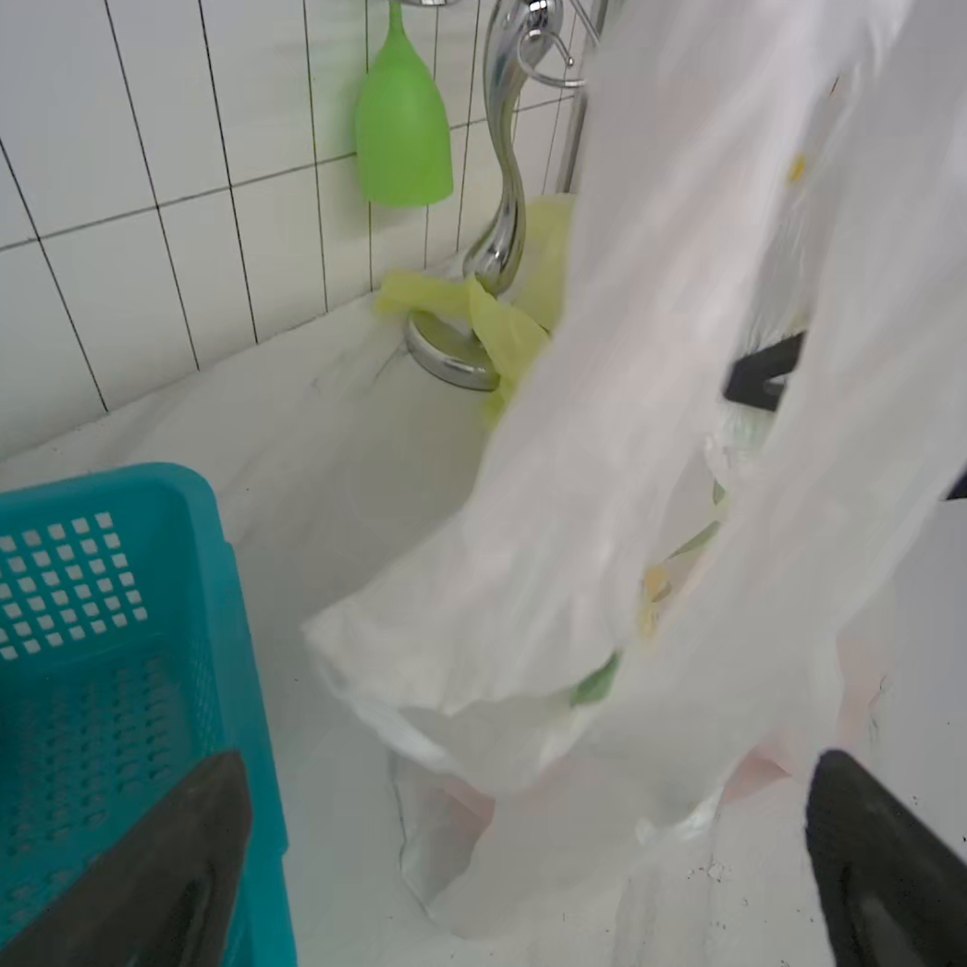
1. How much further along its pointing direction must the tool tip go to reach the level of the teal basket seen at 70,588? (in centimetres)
roughly 20.3cm
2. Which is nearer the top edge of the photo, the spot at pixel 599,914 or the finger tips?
the finger tips
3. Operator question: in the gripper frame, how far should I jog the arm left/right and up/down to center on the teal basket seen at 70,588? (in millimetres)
left by 241mm, down by 139mm
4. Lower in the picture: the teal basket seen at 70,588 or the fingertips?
the fingertips
